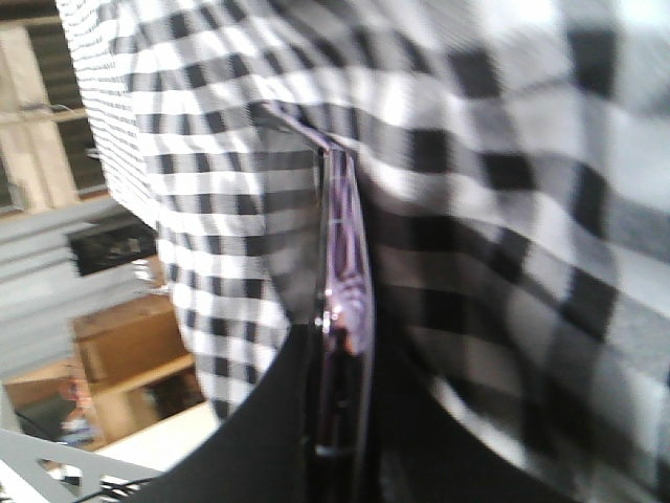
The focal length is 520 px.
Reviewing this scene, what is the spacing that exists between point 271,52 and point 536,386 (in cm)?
12.3

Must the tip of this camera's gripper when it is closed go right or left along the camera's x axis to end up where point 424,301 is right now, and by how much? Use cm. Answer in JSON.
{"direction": "right", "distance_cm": 2.2}

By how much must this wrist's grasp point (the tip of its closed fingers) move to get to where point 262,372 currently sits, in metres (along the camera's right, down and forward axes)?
(-0.037, 0.038, 0.138)

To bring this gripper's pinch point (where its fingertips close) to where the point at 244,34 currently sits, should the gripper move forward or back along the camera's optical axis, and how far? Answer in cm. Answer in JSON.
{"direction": "forward", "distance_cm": 5.6}

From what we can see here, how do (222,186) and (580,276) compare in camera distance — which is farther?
(222,186)

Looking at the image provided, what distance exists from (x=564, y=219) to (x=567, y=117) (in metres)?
0.017

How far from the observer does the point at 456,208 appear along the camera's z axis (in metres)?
0.110

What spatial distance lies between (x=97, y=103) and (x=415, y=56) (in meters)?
1.066

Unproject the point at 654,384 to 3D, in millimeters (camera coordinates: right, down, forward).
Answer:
(49, 23, 80)

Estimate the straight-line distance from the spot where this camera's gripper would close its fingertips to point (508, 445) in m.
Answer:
0.044

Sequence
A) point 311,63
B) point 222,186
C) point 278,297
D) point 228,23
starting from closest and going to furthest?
point 311,63 → point 228,23 → point 278,297 → point 222,186

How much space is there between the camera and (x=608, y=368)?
0.283 feet

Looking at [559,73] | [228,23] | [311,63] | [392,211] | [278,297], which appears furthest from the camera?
[278,297]

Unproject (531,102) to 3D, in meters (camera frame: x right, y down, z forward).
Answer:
(0.031, -0.022, 0.084)

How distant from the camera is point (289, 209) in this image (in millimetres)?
179

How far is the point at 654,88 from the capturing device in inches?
2.63

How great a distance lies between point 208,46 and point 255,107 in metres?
0.037

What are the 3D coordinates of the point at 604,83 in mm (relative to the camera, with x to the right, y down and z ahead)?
(37, -21, 72)

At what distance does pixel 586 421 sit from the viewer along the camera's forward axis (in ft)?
0.308

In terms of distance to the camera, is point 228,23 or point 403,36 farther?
point 228,23

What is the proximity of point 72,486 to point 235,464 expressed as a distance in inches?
24.97

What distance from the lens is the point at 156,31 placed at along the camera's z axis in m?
0.228

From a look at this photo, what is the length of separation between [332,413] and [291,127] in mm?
101

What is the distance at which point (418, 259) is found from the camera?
0.125 metres

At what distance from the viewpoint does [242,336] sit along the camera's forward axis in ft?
0.864

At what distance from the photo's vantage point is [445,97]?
103mm

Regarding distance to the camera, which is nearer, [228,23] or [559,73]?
[559,73]
